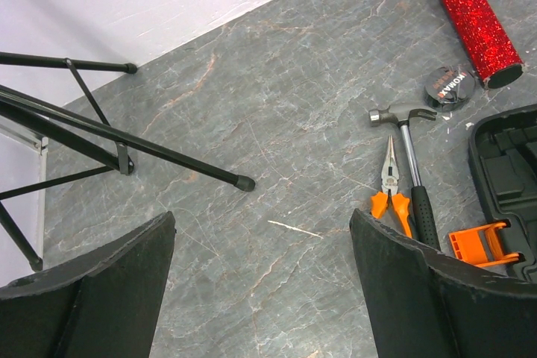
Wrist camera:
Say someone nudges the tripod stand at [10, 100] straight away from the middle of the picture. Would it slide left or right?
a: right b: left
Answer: b
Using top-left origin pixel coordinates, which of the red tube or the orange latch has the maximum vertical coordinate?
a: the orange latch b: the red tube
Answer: a
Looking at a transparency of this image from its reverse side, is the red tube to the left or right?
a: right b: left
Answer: b
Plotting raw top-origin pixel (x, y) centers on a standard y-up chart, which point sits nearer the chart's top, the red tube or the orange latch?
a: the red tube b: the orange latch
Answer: b
